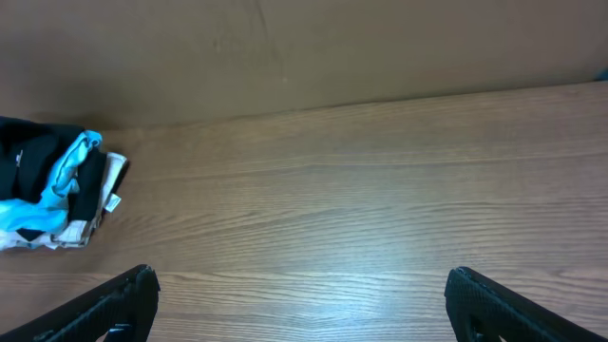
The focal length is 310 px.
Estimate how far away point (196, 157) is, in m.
0.736
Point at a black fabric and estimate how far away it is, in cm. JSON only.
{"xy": [89, 179], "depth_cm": 66.4}
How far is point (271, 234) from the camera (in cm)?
60.5
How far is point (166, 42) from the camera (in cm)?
55.4
